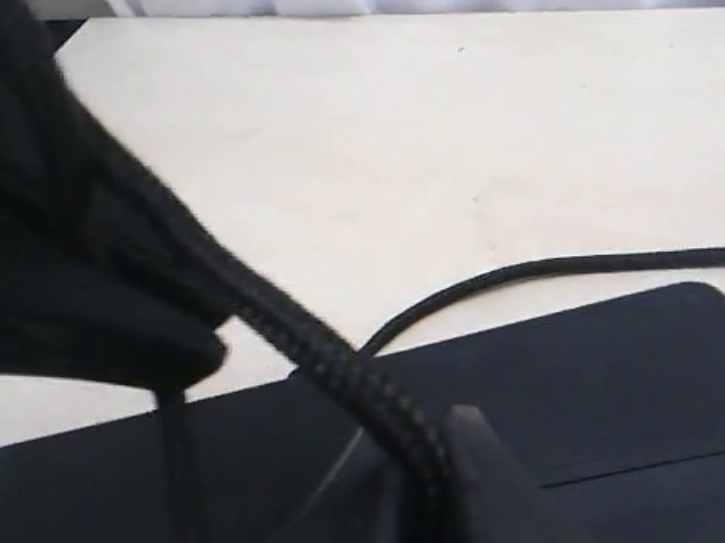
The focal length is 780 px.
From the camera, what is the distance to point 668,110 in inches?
14.92

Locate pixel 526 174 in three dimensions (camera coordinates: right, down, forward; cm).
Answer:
(8.1, -4.8, 38.5)

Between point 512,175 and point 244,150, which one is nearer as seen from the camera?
point 512,175

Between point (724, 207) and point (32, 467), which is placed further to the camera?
point (724, 207)

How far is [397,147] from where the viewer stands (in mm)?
433

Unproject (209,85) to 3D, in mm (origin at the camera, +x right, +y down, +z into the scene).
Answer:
(-104, -127, 546)

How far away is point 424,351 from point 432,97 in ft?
0.769

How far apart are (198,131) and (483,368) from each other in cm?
32.9

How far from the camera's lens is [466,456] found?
97 millimetres

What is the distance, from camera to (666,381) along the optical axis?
0.704 feet

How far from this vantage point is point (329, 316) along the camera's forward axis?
0.370 metres

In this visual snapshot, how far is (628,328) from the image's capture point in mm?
229

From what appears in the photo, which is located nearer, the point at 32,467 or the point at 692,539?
the point at 692,539

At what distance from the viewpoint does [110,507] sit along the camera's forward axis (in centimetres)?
26.1

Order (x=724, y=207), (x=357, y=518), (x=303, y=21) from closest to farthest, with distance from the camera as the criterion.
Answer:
(x=357, y=518) → (x=724, y=207) → (x=303, y=21)

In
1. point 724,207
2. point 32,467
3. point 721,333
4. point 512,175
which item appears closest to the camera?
point 721,333

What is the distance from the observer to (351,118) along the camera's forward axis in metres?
0.465

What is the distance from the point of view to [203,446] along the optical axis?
26.4 centimetres

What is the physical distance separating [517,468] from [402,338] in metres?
0.252

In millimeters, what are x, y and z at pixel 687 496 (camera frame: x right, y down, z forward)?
(83, 58, 198)

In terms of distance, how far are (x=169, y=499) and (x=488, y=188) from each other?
215mm

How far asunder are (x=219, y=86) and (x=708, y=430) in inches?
16.51

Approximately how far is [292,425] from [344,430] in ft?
0.063
